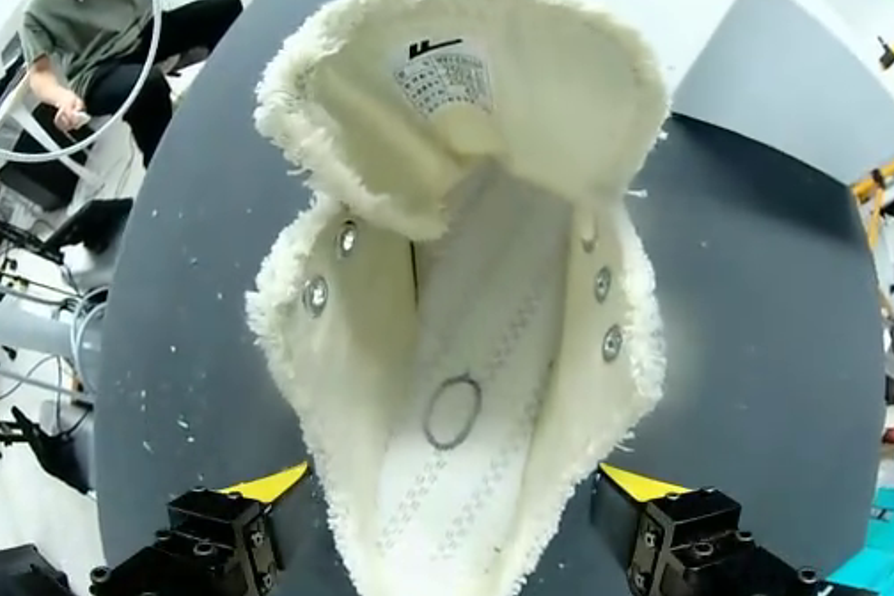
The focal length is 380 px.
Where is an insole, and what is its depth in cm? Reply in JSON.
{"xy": [488, 302], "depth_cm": 17.4}
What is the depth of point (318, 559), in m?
0.156
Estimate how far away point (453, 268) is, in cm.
17.9
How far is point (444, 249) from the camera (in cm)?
18.0
